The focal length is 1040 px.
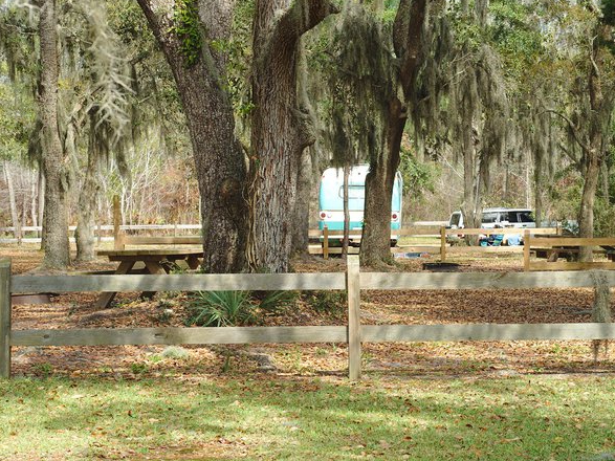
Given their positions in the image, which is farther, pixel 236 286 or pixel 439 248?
pixel 439 248

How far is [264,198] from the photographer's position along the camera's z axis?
11747mm

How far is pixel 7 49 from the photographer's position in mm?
20387

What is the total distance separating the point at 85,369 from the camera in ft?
31.6

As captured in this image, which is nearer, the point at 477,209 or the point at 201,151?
the point at 201,151

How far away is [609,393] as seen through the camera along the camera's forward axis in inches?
323

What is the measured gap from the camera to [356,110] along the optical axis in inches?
804

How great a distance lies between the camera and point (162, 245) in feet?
56.0

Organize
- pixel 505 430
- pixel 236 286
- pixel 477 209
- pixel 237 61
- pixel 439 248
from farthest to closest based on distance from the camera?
pixel 477 209, pixel 439 248, pixel 237 61, pixel 236 286, pixel 505 430

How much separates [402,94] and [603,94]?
483cm

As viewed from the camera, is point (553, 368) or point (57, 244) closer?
point (553, 368)

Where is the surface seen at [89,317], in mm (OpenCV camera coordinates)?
(-2557, 1025, 12579)

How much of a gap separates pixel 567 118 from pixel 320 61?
6.61 meters

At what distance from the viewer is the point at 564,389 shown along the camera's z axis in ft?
27.6

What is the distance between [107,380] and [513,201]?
172 feet

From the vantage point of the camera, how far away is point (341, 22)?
1905 centimetres

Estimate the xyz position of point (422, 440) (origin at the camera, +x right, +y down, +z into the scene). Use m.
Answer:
(0.75, 1.36, 6.77)

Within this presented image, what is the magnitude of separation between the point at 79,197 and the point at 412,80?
883 cm

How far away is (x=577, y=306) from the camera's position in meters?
15.0

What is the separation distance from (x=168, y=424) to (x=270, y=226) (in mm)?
4703

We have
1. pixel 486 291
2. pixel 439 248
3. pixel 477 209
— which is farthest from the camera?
pixel 477 209

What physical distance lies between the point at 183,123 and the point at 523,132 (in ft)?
29.0

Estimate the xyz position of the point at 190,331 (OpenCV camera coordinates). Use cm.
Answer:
(-97, 84, 882)
